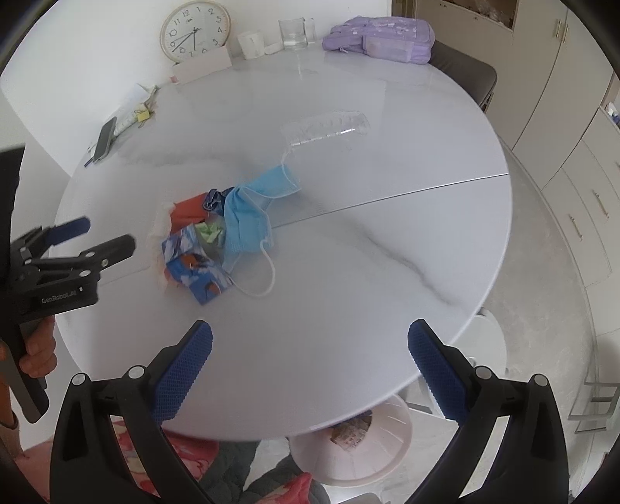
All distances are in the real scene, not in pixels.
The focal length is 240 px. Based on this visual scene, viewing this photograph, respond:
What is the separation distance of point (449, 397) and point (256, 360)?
218 mm

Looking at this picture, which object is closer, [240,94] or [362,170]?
[362,170]

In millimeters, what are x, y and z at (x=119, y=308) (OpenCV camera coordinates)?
(-293, 82, 274)

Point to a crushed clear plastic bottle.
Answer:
[325,129]

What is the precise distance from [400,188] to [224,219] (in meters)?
0.240

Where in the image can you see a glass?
[292, 33]

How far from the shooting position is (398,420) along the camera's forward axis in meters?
0.421

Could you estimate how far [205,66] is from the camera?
0.536 m

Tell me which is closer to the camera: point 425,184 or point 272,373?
point 272,373

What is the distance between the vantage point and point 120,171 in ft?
1.352

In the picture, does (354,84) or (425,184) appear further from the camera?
(354,84)

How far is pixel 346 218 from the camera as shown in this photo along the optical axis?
29.9 cm

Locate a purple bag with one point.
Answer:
[379, 36]

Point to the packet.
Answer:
(197,271)

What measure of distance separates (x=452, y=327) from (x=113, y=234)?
0.557m

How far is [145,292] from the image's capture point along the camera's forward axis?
0.925 feet

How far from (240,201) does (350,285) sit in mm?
166

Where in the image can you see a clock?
(194, 31)

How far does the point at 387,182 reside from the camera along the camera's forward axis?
1.040 ft

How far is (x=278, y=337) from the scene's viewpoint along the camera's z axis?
0.816ft

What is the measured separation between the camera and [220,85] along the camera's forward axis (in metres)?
0.507

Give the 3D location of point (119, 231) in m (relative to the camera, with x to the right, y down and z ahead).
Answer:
(-0.352, -0.044, 0.334)

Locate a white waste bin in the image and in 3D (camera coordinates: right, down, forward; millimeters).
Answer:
(348, 446), at (103, 506, 479)
